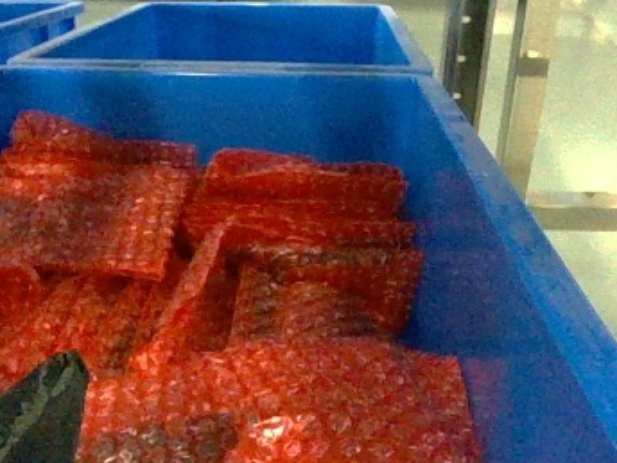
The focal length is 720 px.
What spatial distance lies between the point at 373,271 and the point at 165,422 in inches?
8.40

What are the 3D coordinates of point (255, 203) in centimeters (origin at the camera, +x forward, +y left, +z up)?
(47.8, 3.5, 1.9)

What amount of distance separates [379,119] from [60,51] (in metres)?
0.314

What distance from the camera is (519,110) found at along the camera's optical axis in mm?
828

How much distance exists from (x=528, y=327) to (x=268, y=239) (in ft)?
0.818

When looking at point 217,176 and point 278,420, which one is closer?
point 278,420

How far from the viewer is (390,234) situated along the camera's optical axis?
0.477 m

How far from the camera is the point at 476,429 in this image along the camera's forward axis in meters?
0.286

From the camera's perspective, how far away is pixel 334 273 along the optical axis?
0.458 metres

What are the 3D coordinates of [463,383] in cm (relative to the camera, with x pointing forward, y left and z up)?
(31.8, -6.8, -6.6)

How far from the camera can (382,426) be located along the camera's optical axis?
0.266 m

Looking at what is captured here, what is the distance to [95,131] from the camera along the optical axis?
0.530 metres

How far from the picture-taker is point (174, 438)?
0.880 ft

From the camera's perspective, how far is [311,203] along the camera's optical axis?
480mm

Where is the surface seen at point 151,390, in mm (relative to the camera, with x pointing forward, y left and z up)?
(297, 64, -65)

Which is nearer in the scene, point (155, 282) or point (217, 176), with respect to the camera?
point (155, 282)

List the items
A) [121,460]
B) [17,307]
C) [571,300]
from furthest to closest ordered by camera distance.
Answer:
[17,307] > [121,460] > [571,300]

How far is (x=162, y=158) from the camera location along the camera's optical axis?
1.739 feet

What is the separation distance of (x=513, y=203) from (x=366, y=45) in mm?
746

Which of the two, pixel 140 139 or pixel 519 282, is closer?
pixel 519 282

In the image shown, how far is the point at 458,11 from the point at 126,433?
2.235 feet

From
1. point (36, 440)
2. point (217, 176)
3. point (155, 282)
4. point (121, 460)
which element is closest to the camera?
point (36, 440)

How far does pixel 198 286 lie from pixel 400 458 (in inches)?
6.64
